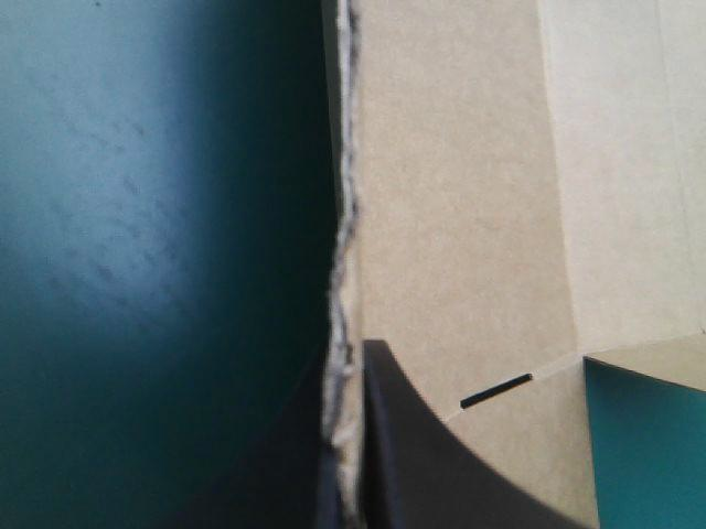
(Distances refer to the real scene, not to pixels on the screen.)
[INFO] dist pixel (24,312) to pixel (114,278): 3.3 cm
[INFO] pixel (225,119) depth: 24.3 cm
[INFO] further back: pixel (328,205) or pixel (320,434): pixel (328,205)
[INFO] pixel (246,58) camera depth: 24.9 cm
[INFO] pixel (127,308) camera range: 22.0 cm
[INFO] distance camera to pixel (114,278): 21.9 cm
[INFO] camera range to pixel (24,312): 20.6 cm
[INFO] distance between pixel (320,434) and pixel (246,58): 20.6 cm
